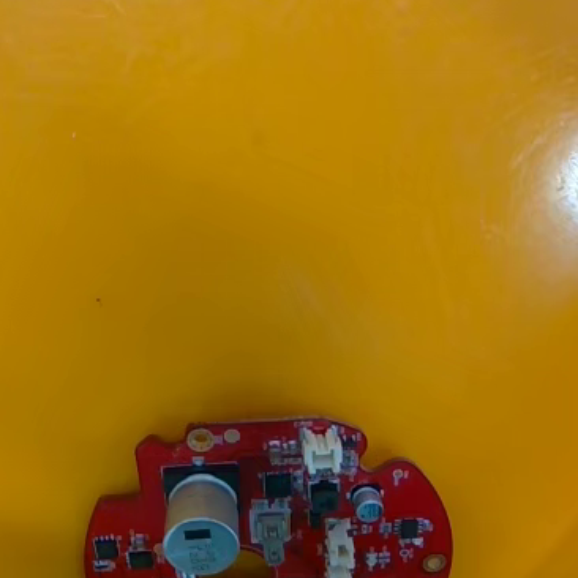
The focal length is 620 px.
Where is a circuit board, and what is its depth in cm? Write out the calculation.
Location: (403, 537)
Opposite edges: (86, 564), (450, 544)
Size in the image = √((450 - 86)² + (564 - 544)²) = 365 px
True size ≈ 8.9 cm
Distance from the camera = focal length × true size / size in the image = 620 × 8.9 / 365 = 15.1 cm
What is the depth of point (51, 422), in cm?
13.6
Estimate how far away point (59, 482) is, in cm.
14.3
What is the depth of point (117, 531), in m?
0.145
